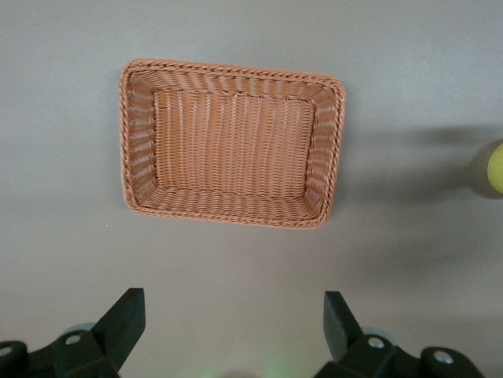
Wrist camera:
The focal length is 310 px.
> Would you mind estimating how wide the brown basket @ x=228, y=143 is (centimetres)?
Approximately 24.3 cm
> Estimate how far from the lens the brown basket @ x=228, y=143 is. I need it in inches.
Approximately 21.1 in
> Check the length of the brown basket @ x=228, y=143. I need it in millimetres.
Approximately 347 mm
